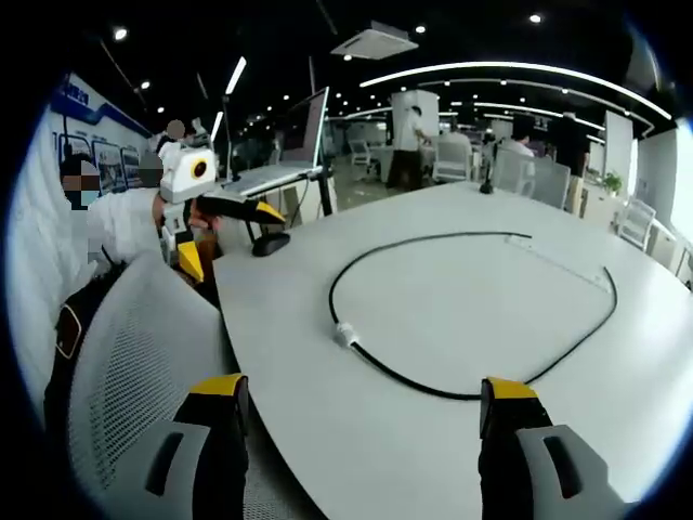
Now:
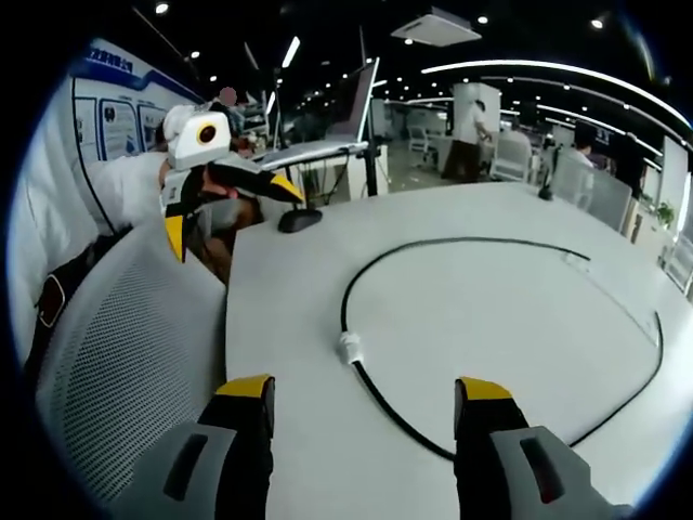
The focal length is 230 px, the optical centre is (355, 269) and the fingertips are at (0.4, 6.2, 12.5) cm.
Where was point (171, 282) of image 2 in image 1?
[174, 310]
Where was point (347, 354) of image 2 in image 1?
[344, 340]
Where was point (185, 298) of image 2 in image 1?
[188, 323]
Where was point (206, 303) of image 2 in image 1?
[206, 326]
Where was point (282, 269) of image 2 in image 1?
[267, 286]
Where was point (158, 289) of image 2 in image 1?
[166, 317]
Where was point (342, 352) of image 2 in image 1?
[340, 339]
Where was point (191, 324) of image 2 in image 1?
[199, 344]
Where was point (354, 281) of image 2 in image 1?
[334, 284]
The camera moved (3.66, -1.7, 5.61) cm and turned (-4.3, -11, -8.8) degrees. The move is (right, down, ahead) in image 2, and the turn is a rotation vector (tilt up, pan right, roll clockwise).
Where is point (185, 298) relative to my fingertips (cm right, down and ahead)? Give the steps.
Match in image 1: (188, 323)
Lens distortion: large, but it has little effect on this depth
Corrected for the turn = (188, 323) rotated by (4.3, 11, 8.8) degrees = (245, 280)
Disparity in x = 245 − 185 = 60 px
Pixels from centre = 245 − 355 = -110 px
Depth = (focal length × move right − pixels from centre × move ahead) / disparity = (230 × 3.66 − (-110) × 5.61) / 60 = (841.8 − (-617.1)) / 60 = 1458.9 / 60 = 24.3 cm
Right of the camera ≈ -22.5 cm
Down from the camera ≈ 3.8 cm
Offset = (right, down, depth) − fingertips = (-22.5, 3.8, 24.3) − (0.4, 6.2, 12.5) = (-22.9, -2.4, 11.8) cm
Would closing now pinch that exact spot? no
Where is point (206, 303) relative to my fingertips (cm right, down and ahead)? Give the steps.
Match in image 1: (206, 326)
Lens distortion: large, but it has little effect on this depth
Corrected for the turn = (206, 326) rotated by (4.3, 11, 8.8) degrees = (259, 286)
Disparity in x = 259 − 206 = 53 px
Pixels from centre = 259 − 355 = -96 px
Depth = (focal length × move right − pixels from centre × move ahead) / disparity = (230 × 3.66 − (-96) × 5.61) / 53 = (841.8 − (-538.56)) / 53 = 1380.36 / 53 = 26.0 cm
Right of the camera ≈ -20.0 cm
Down from the camera ≈ 4.6 cm
Offset = (right, down, depth) − fingertips = (-20.0, 4.6, 26.0) − (0.4, 6.2, 12.5) = (-20.4, -1.6, 13.5) cm
Would closing now pinch that exact spot? no
